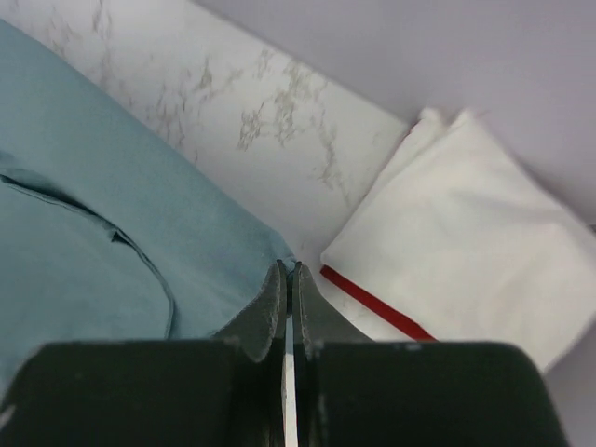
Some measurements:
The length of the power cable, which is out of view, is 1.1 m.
Prompt: Find the depth of the spot at pixel (x=127, y=320). Report lengths in centimeters. Round it. Don't use digits.
Response: thirty-three centimetres

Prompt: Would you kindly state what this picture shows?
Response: The picture shows a dark two-fingered gripper at the lower edge, with a blue-grey garment on the left and a white piece of fabric on the right, both resting on a pale patterned surface.

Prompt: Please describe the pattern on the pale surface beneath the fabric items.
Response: The pale surface bears a faint, blurred printed design that resembles branches or foliage.

Prompt: how far the point at (x=466, y=234) from the spot at pixel (x=161, y=313)
Report lengths in centimeters. Round it. Don't use digits.
Response: thirty centimetres

Prompt: ok so the spot at pixel (x=289, y=188) and the point at (x=466, y=234), which one is further away from the camera in this shot
Response: the spot at pixel (x=289, y=188)

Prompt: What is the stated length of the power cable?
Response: The stated length of the power cable is 1.1 m.

Prompt: What's the distance from my viewpoint to the spot at pixel (x=413, y=161)? Report lengths in centimeters. Round it. Don't use digits.
Response: thirty-nine centimetres

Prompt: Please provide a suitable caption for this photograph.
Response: A robotic gripper is positioned above fabric items on a pale patterned surface.

